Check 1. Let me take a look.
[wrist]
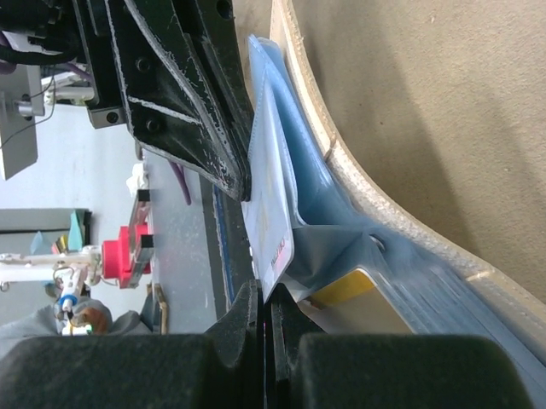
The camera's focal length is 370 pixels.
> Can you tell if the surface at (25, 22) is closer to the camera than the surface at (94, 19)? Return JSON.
{"result": false}
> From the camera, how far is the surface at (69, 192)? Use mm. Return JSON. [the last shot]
{"result_mm": 2803}
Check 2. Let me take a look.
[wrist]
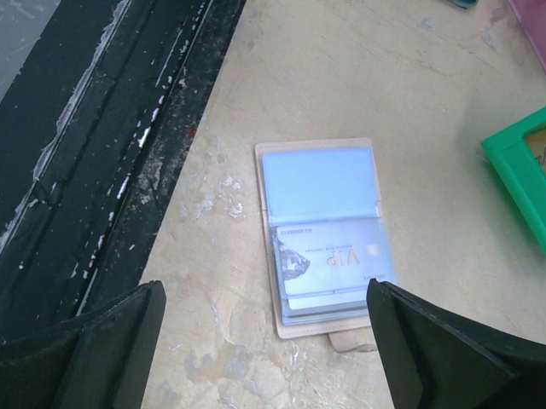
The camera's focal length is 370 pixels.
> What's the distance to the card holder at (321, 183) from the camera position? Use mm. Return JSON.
{"result_mm": 310}
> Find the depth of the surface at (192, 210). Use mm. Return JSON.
{"result_mm": 297}
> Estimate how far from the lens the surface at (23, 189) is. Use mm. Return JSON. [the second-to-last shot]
{"result_mm": 2684}
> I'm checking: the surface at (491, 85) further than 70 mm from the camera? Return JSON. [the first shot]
{"result": true}
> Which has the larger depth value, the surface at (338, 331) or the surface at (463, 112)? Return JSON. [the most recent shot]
{"result": "surface at (463, 112)"}
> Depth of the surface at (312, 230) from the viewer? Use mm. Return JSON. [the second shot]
{"result_mm": 295}
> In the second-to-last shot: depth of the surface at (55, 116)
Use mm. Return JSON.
{"result_mm": 2919}
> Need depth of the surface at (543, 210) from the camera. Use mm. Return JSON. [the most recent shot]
{"result_mm": 307}
